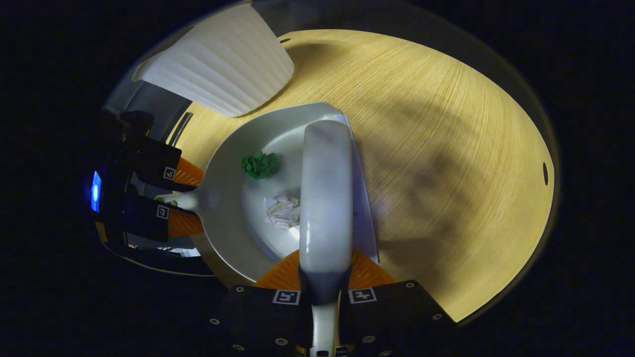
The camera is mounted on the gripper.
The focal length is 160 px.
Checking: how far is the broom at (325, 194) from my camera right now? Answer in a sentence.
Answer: The range from the camera to the broom at (325, 194) is 103 millimeters.
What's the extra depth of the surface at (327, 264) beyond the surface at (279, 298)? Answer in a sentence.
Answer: From the viewpoint, the surface at (327, 264) is farther than the surface at (279, 298) by approximately 31 millimeters.
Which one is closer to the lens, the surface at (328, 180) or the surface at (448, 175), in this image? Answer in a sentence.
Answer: Looking at the surface at (328, 180) and the surface at (448, 175), the camera sits closer to the surface at (328, 180).
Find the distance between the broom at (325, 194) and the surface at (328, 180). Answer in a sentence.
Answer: Taking depth into account, the broom at (325, 194) and the surface at (328, 180) are 10 millimeters apart.
